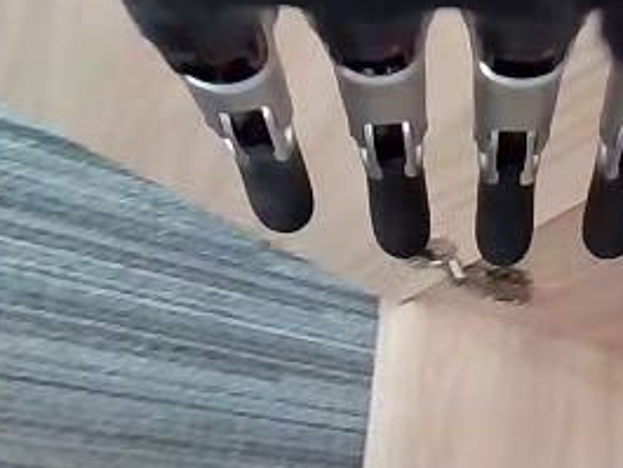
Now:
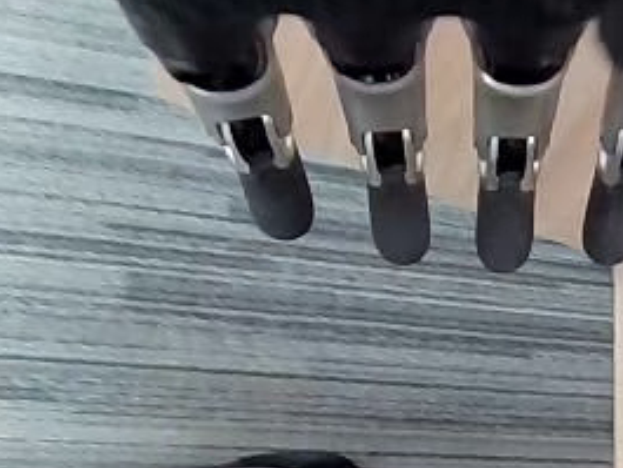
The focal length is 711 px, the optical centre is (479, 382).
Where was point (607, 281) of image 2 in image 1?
[371, 311]
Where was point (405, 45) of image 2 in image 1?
on the gripper
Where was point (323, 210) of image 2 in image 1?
[44, 185]
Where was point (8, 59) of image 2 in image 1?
out of view
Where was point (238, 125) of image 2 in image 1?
on the gripper
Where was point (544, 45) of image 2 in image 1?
on the gripper
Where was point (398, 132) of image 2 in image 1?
on the gripper
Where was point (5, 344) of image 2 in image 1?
out of view
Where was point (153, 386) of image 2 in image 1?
out of view
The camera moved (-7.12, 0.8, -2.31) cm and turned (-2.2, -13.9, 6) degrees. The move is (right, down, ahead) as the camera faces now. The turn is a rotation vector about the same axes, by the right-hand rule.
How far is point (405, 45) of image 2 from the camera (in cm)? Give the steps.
Same point in image 1: it moves with the camera, so can't triangulate
Estimated depth: about 10.0 cm
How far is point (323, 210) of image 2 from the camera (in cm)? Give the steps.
Same point in image 1: (44, 185)
Lens distortion: small
Corrected for the turn = (44, 185) rotated by (2.2, 13.9, -6) degrees = (234, 212)
Parallax in x = 234 - 323 = -89 px
Pixels from centre = 234 - 479 = -245 px
Depth = (focal length * move right - pixels from centre * move ahead) / parallax = (711 * (-7.12) - (-245) * (-2.31)) / (-89) = (-5062.32 - 565.95) / (-89) = -5628.27 / (-89) = 63.2 cm
